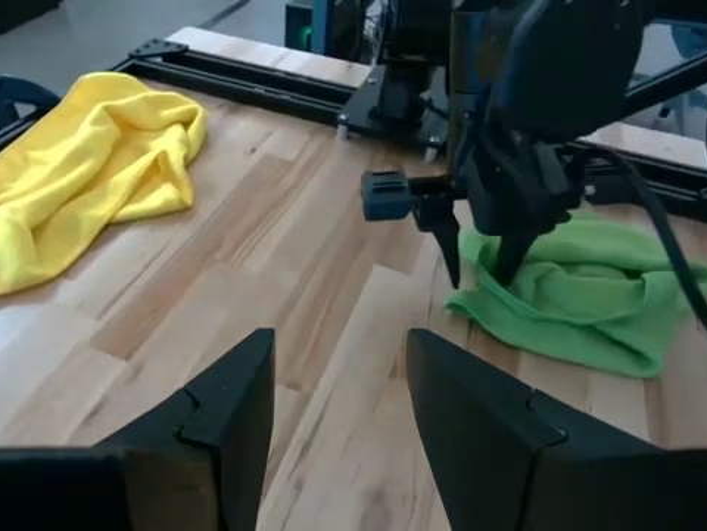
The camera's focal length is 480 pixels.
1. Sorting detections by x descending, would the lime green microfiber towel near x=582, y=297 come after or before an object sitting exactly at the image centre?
before
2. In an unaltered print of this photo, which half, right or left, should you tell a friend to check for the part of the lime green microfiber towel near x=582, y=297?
right
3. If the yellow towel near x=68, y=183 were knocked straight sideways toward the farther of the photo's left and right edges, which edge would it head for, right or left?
right
